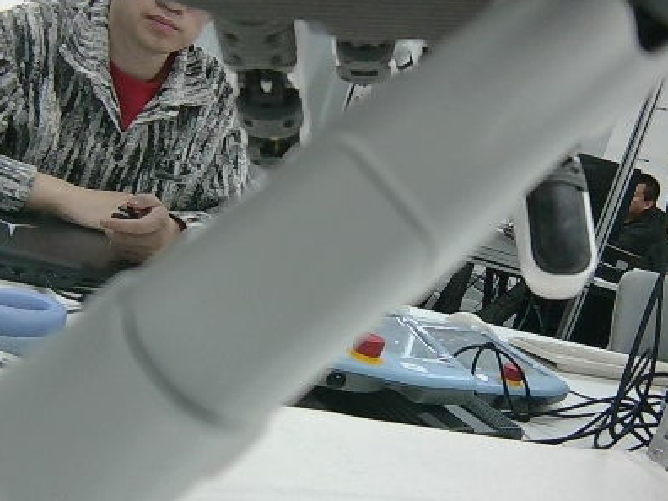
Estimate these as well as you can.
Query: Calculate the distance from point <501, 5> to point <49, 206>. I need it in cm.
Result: 104.8 cm
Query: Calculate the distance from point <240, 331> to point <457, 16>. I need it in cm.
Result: 5.3 cm
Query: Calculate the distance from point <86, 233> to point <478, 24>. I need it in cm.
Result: 102.3 cm
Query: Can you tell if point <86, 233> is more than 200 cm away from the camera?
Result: no
